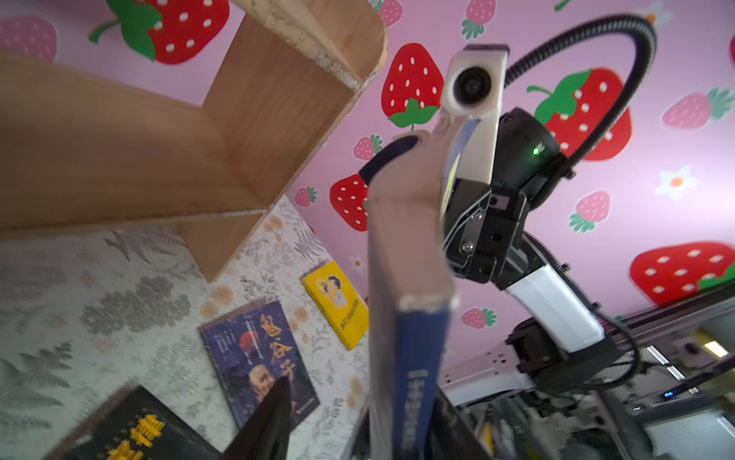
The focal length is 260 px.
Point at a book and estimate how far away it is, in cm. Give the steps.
Location: (343, 307)
Endpoints: (316, 269), (362, 336)
Apparent size = sqrt((362 - 316)**2 + (336 - 269)**2) = 81 px
Physical size ~ 21.3 cm
Depth = focal length * physical size / apparent size = 260 * 21.3 / 81 = 68.4 cm
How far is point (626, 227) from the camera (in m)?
0.580
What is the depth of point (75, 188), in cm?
22.6
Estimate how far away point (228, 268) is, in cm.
54.4
